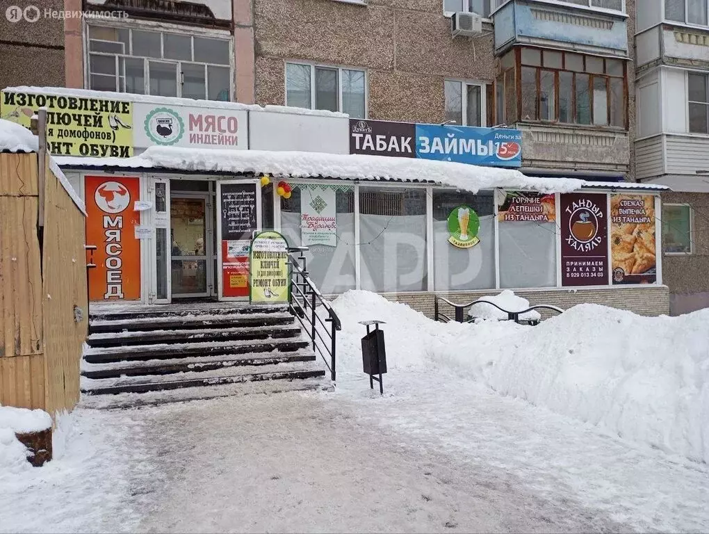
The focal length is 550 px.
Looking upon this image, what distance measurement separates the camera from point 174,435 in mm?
5527

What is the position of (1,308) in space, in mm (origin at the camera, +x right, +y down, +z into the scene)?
(-2935, 344, 4566)

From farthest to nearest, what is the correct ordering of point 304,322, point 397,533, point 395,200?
point 395,200, point 304,322, point 397,533

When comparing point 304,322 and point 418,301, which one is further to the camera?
point 418,301

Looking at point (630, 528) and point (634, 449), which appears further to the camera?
point (634, 449)

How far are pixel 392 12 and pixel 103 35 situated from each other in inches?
291

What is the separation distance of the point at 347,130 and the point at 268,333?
6507mm

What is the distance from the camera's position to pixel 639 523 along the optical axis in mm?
3584

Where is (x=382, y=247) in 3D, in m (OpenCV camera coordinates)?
(0.65, -0.46, 12.63)

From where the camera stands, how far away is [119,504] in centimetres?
394

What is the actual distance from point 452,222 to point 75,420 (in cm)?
940

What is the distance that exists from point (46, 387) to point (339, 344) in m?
5.39

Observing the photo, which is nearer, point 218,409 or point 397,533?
point 397,533

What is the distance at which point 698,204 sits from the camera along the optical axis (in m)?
17.7

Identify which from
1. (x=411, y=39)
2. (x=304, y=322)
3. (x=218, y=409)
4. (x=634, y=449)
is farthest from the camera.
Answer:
(x=411, y=39)

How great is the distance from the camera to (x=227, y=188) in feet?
37.2

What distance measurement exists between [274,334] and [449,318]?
17.5 ft

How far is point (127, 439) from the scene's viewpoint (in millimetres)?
5402

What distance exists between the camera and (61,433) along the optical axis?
16.5 ft

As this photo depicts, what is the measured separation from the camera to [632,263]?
48.2 ft

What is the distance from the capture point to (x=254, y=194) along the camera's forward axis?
37.5 feet

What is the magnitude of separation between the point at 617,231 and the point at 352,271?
7417 millimetres

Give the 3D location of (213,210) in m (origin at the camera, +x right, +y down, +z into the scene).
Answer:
(-3.23, -1.30, 12.58)
